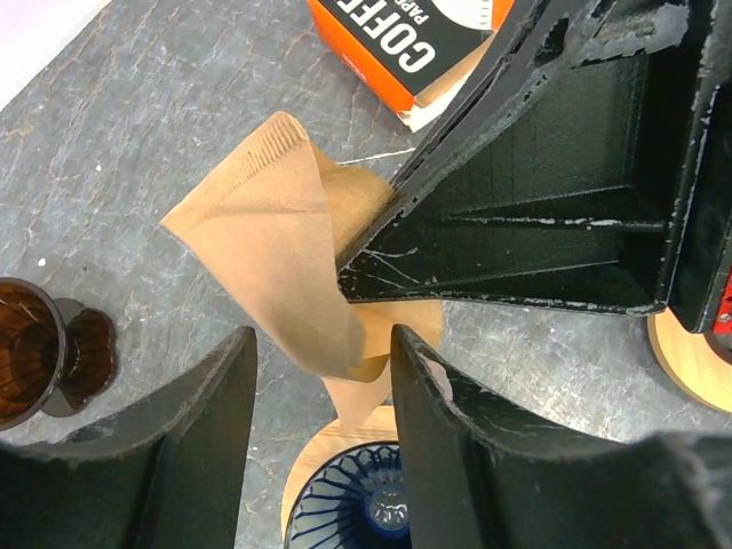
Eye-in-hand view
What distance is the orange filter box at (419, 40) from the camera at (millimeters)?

374

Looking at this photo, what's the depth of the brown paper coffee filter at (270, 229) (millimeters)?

126

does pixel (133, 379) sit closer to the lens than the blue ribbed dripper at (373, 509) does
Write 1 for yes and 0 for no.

0

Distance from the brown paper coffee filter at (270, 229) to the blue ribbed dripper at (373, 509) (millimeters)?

219

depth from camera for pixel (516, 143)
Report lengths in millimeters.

111

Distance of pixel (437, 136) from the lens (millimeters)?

121

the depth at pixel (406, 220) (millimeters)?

123

